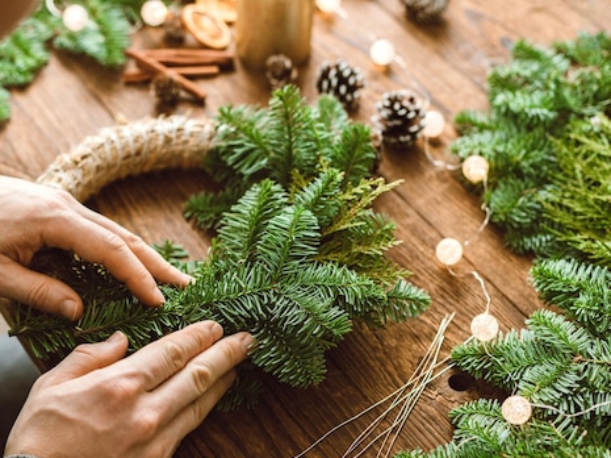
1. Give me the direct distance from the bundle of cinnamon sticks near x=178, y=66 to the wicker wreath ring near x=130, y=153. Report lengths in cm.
14.1 centimetres
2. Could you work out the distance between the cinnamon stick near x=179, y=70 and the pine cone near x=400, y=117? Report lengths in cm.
21.2 centimetres
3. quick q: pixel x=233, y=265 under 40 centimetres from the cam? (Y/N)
N
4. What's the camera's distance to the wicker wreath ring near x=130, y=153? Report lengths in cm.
99.6 centimetres
